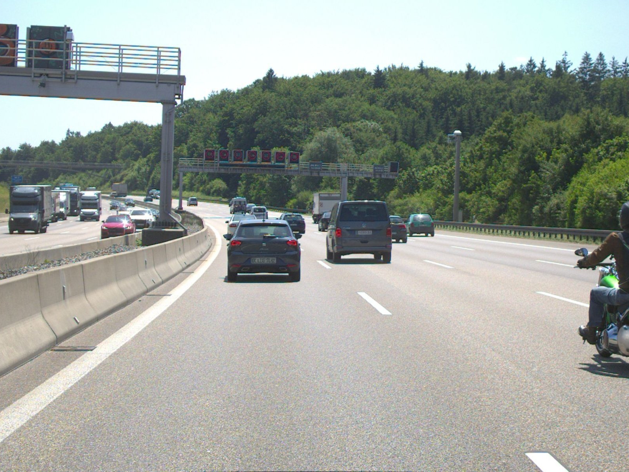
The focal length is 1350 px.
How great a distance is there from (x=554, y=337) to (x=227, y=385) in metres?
6.12

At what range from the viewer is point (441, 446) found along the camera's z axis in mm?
8989

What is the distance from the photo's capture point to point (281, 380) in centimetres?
1249

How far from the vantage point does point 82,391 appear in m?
11.7

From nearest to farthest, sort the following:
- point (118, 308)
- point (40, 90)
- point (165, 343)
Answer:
point (165, 343) → point (118, 308) → point (40, 90)

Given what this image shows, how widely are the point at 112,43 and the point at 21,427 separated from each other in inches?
1525

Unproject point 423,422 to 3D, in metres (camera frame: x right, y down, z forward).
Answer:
(0.81, 1.37, 9.98)

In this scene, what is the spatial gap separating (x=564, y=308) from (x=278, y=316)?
499 cm

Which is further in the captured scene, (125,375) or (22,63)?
(22,63)

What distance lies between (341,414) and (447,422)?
0.84 meters

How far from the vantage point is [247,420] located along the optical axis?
10.1 metres

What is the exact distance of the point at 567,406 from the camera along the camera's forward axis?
10.8 metres

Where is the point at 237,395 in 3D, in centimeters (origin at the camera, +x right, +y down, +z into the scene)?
(-66, 135, 1149)

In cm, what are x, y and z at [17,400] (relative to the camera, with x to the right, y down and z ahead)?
(-243, 134, 1101)

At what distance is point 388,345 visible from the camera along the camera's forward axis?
1571 centimetres

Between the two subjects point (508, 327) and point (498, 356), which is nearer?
point (498, 356)

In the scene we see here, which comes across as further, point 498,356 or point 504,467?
point 498,356

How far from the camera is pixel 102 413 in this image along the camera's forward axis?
10.4m

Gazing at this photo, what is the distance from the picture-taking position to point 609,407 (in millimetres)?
10804

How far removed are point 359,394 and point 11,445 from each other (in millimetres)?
3511

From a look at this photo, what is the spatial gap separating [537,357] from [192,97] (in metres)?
35.0

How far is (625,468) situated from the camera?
8.20m

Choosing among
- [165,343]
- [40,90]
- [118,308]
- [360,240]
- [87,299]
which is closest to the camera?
[165,343]
